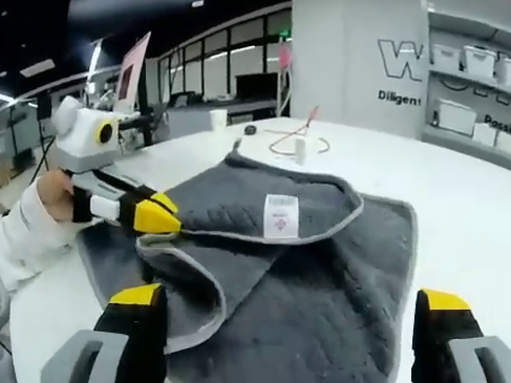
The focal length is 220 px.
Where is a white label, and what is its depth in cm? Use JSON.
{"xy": [280, 214], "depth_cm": 20.5}
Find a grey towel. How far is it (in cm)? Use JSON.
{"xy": [325, 296], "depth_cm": 17.2}
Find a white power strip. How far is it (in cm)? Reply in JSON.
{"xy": [299, 150], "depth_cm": 45.9}
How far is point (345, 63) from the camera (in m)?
2.223
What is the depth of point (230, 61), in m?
3.656
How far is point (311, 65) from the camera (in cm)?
240.7
